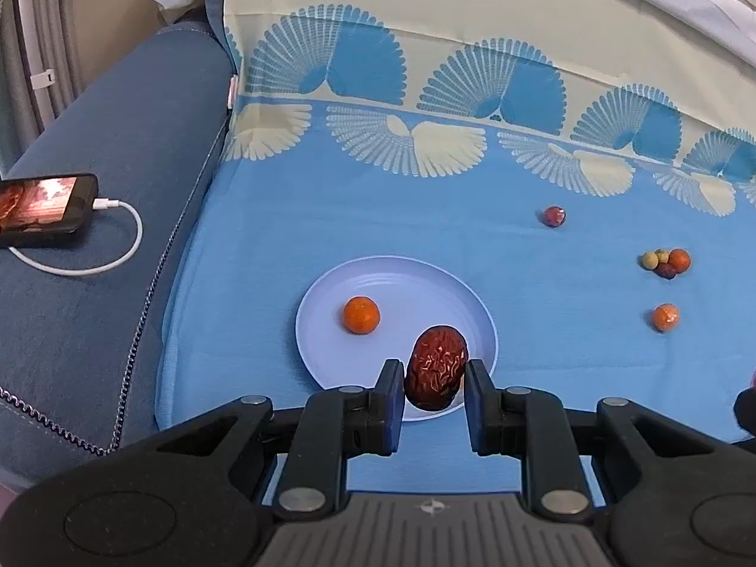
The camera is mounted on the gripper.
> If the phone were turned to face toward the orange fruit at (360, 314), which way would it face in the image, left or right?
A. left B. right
B.
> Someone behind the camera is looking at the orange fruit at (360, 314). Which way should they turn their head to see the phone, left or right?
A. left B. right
A.
